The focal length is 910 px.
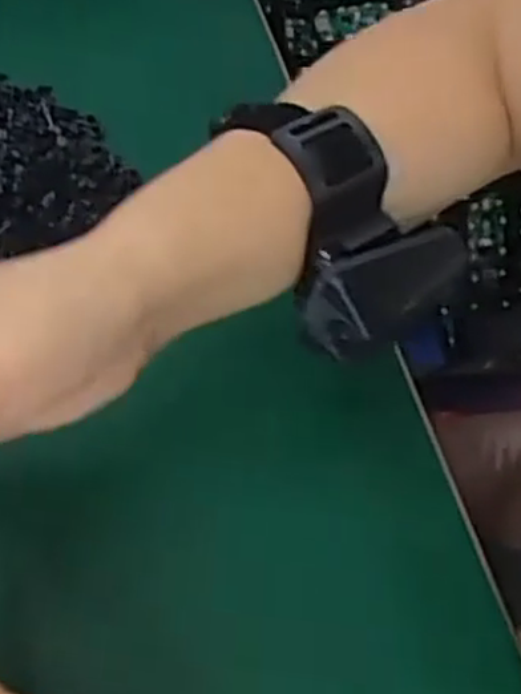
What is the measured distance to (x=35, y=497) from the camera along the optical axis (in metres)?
0.370

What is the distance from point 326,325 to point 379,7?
1.603 ft

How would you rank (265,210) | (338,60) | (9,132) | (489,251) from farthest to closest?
1. (489,251)
2. (9,132)
3. (338,60)
4. (265,210)

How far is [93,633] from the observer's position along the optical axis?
36.5 cm

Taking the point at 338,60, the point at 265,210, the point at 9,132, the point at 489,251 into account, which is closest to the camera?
the point at 265,210

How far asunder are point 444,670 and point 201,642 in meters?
0.092

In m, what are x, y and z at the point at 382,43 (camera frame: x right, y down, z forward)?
(0.046, -0.115, 0.341)

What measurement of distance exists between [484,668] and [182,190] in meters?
0.210

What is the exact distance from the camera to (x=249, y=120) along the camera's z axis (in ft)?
1.109

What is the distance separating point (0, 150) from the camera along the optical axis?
393 millimetres

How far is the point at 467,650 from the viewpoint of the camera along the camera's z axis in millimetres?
367

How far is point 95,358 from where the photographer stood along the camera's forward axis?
10.68 inches

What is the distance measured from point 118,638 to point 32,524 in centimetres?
5.6

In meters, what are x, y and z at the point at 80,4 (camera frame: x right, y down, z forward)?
(-0.109, -0.208, 0.526)

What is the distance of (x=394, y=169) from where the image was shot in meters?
0.334

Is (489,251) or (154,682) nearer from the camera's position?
(154,682)

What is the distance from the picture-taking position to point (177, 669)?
365 millimetres

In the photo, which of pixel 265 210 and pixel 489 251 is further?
pixel 489 251

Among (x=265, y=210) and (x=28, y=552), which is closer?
(x=265, y=210)

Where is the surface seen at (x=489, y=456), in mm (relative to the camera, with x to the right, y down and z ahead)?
(128, 60, 543)

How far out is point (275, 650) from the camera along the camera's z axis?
37.1 centimetres

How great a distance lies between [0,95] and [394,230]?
205 mm
